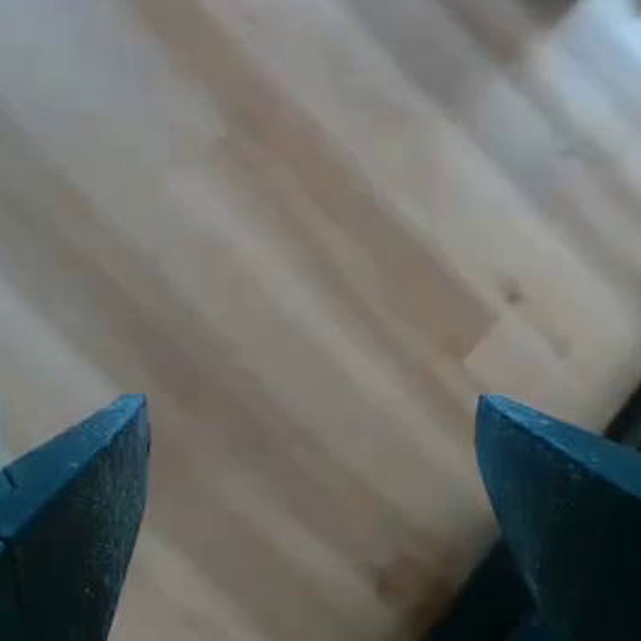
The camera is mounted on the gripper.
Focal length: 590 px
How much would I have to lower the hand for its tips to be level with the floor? I'd estimate 178 millimeters.
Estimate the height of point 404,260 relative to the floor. Its height is 0 millimeters.
